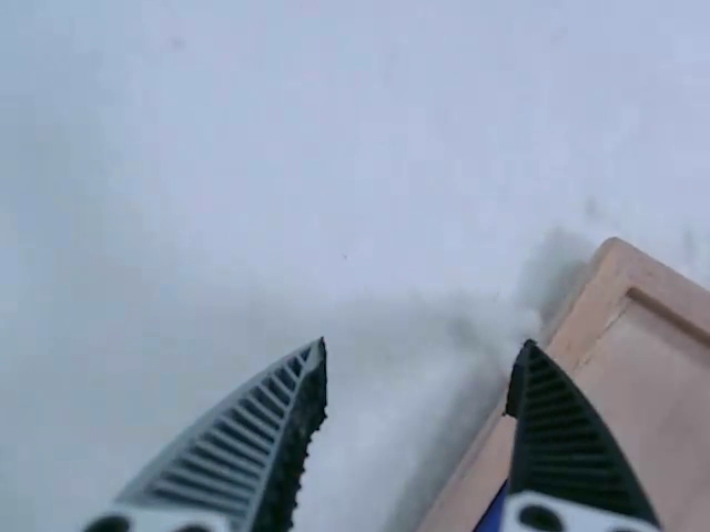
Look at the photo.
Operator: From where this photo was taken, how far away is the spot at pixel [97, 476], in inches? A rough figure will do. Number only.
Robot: 6
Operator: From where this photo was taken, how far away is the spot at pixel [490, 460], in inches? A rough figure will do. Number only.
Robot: 6
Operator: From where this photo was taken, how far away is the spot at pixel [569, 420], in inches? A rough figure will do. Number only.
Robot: 4
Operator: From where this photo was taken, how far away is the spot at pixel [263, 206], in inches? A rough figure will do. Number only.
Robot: 6
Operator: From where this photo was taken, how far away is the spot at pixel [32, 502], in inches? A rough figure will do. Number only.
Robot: 6
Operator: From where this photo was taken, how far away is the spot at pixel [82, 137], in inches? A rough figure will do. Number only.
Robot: 6
